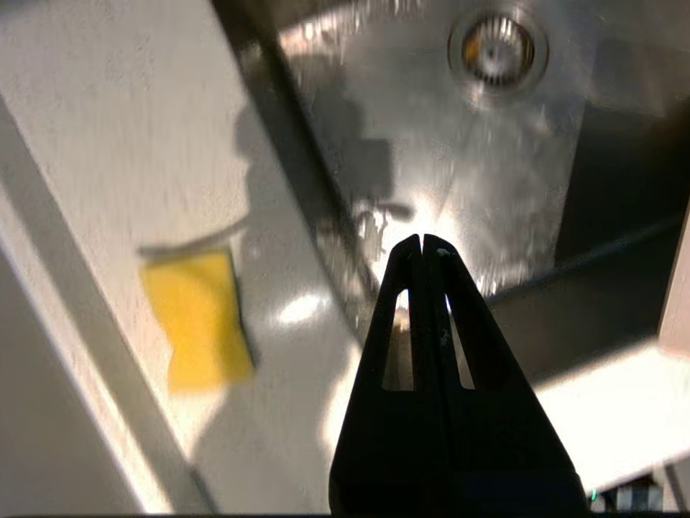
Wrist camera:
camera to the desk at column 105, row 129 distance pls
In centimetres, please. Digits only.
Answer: 33.7
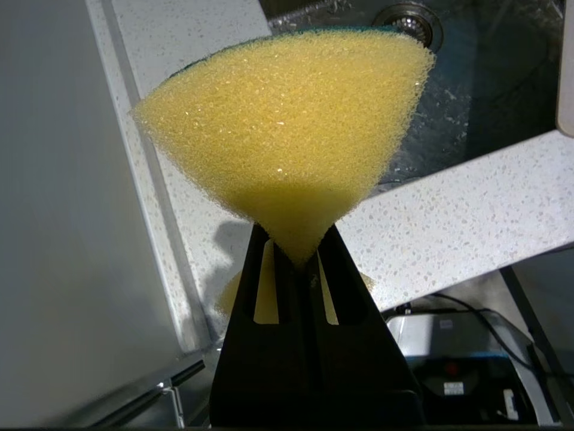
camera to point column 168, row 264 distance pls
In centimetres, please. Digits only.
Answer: 31.0
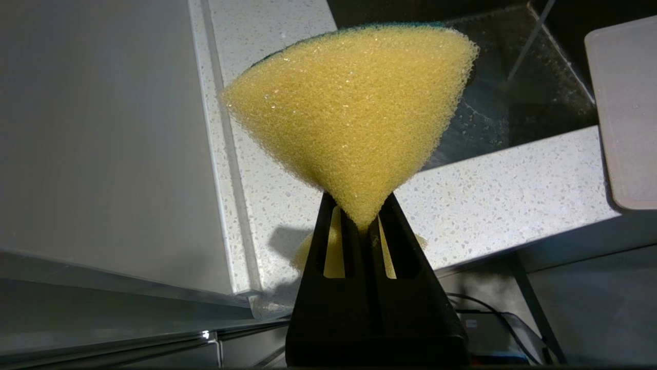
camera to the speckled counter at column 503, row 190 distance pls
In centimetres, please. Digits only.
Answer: 34.5
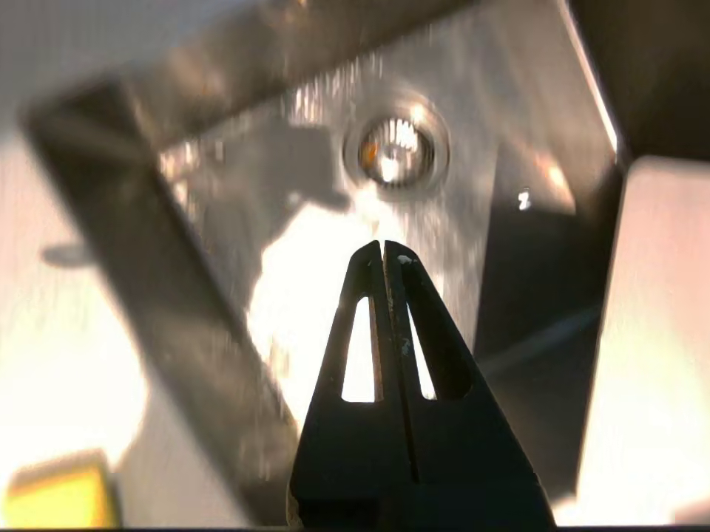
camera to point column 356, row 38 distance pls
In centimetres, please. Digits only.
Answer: 43.4
